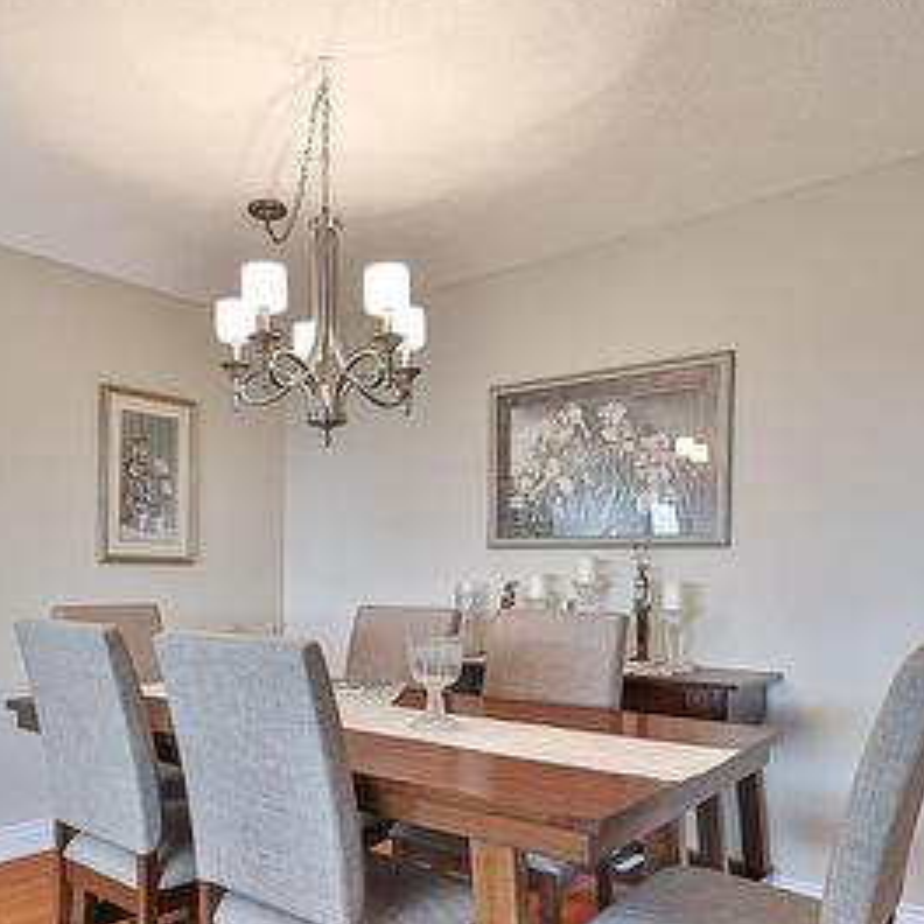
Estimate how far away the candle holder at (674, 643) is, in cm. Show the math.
Endpoints: (673, 606), (676, 672)
Real size: about 23.3 cm
Size in the image = sqrt((676 - 673)^2 + (672 - 606)^2) = 66 px
Focal length: about 860 px
Distance = focal length * real size / size in the image = 860 * 23.3 / 66 = 303.6 cm
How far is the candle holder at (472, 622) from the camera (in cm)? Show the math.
Endpoints: (477, 579), (469, 656)
Real size: about 32.0 cm
Size in the image = sqrt((477 - 469)^2 + (656 - 579)^2) = 77 px
Distance = focal length * real size / size in the image = 860 * 32.0 / 77 = 357.4 cm
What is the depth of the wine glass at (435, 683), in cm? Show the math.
Endpoints: (436, 637), (436, 721)
Real size: about 19.9 cm
Size in the image = 721 - 637 = 84 px
Distance = focal length * real size / size in the image = 860 * 19.9 / 84 = 203.7 cm
